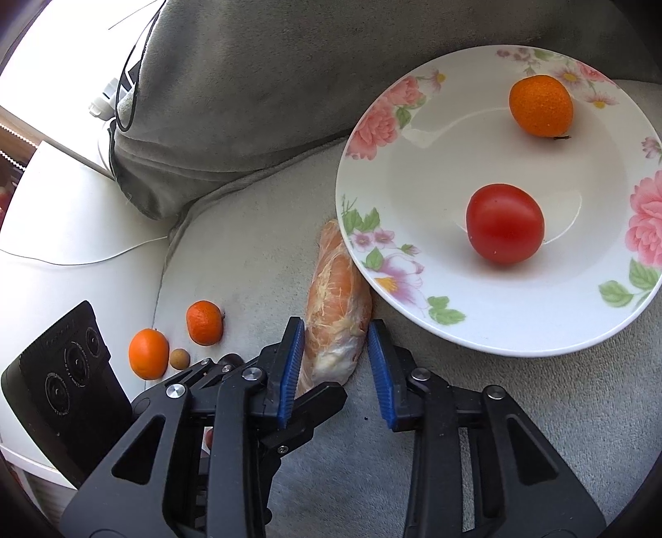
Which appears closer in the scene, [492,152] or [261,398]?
[261,398]

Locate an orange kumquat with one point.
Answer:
[540, 106]

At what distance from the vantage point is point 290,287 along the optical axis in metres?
0.17

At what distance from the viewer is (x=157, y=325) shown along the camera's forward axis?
0.35m

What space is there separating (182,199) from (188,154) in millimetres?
131

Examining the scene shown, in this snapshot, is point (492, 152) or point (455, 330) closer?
point (455, 330)

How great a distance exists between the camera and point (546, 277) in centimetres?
7.1

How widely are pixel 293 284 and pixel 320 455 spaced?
11.1 centimetres

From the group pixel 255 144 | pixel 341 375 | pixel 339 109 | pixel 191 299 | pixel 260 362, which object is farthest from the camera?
pixel 191 299

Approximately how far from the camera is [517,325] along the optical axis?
6.3cm

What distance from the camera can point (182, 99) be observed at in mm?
148

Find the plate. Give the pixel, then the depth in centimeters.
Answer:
[418,285], 9.1 centimeters

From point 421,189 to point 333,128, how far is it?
0.11 m

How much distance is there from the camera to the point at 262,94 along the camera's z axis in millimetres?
156

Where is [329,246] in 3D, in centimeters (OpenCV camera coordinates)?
(-0.2, -0.8, 13.9)

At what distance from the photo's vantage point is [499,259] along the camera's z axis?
0.08m

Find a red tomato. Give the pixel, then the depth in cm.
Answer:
(504, 223), 7.4 cm

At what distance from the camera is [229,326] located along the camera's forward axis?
205 mm

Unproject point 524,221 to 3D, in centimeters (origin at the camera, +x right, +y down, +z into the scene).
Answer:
(6.6, -1.4, 6.9)

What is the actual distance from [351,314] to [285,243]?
0.10 metres
